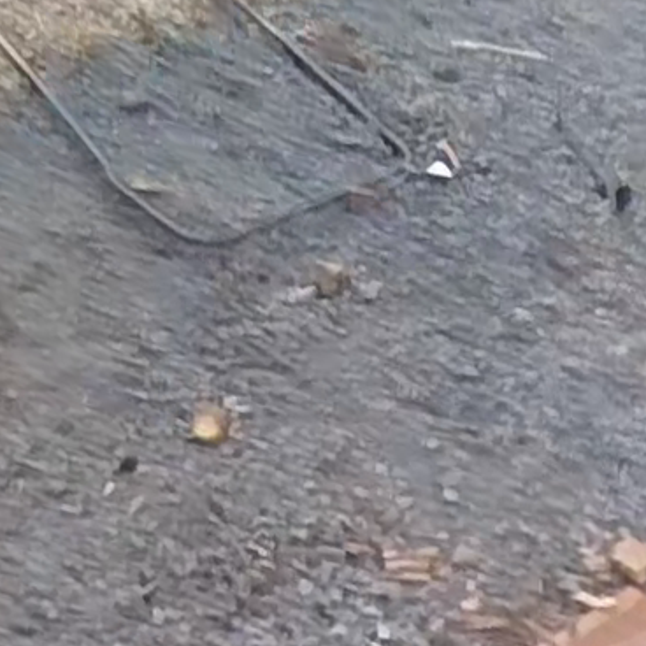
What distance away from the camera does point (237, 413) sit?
1.011 metres

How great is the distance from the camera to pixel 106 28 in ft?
4.629

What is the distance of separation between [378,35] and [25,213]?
45.6cm

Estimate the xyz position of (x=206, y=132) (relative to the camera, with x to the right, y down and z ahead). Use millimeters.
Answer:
(-123, -200, 1269)

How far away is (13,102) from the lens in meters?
1.310

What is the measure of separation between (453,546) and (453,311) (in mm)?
255

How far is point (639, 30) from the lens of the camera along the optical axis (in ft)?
4.500

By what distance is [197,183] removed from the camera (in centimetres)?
121.5

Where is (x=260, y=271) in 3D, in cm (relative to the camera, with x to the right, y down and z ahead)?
(-5.8, -4.8, 111.9)

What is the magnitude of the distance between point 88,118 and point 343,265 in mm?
359

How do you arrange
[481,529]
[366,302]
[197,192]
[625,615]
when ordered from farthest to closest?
[197,192], [366,302], [481,529], [625,615]

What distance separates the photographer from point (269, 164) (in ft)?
4.038

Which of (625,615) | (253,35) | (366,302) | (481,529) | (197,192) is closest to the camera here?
(625,615)

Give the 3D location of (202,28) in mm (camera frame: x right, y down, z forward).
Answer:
(-138, -337, 1387)

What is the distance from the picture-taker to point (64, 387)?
3.427 feet

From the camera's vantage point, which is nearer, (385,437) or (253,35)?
(385,437)

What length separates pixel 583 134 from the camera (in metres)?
1.252

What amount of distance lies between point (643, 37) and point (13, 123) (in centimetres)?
70.7

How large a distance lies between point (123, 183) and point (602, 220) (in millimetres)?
479

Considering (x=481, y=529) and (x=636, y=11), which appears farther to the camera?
(x=636, y=11)

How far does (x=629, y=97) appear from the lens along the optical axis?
4.250 feet

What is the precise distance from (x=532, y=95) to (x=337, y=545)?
1.970 ft

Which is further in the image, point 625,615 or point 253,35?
point 253,35
